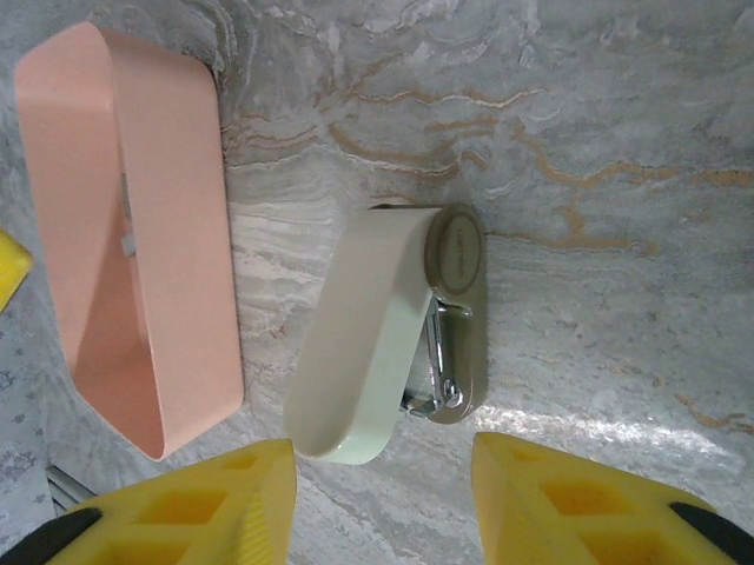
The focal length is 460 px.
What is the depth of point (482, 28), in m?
0.115
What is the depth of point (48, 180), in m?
0.251
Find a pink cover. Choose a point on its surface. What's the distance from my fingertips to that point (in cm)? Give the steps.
Where the fingertips would meet: pixel (383, 457), depth ~ 9.3 cm
Pink cover: pixel (119, 111), depth ~ 15.8 cm
Ahead = object depth - fingertip depth = 15.8 - 9.3 = 6.5 cm
Right of the fingertips ~ -9.1 cm
Down from the fingertips ~ -9.5 cm
Straight-line distance = sqrt(ahead**2 + right**2 + down**2) = sqrt(6.5**2 + (-9.1)**2 + (-9.5)**2) = 14.7 cm
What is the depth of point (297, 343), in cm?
19.2
